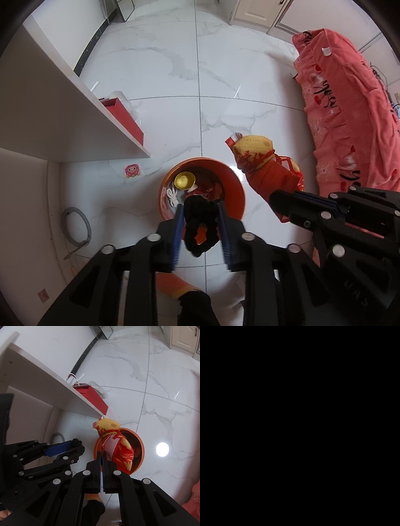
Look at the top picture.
How far back from the lens is the red-and-yellow fabric bag at (270,165)? No need to be exact. Reply in plain English. Its depth is about 11 centimetres.
In this image, which is closer: pixel (285,163) or the red box at (125,120)? Reply in plain English. Pixel (285,163), I think.
Which is at a greater distance from the camera, the gold cup at (184,181) or the orange bin at (240,193)? Reply in plain English. The gold cup, by depth.
Less than 43 centimetres between the lens and the white marbled floor at (175,63)? No.
does the pink sticker at (133,171) sit further than 100 centimetres away from the lens No.
does the grey hose at (83,225) sit closer to the lens than pixel (269,284) does No.
camera to pixel (222,123) distance pls
No need to be exact. Reply in plain English. Roughly 67 centimetres from the viewpoint.
Guess how far pixel (313,170) is from the lens. No need to be exact. Reply in plain English. Close to 70 centimetres.
